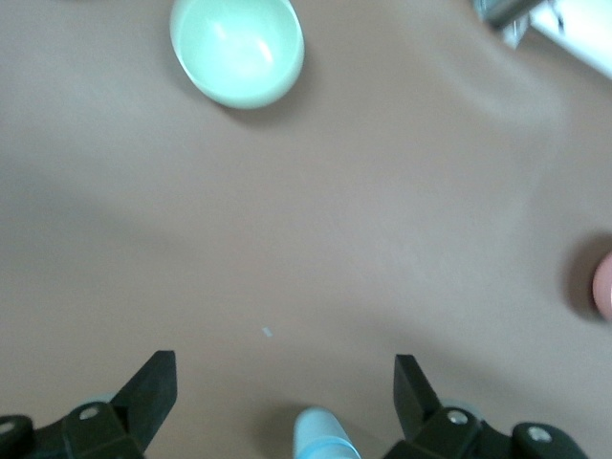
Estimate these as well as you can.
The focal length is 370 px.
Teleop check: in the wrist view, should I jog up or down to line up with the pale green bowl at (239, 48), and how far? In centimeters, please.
25.6 up

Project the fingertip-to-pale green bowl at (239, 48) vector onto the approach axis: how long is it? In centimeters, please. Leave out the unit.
29.4

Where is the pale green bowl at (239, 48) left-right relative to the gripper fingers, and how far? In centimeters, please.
7.2 left

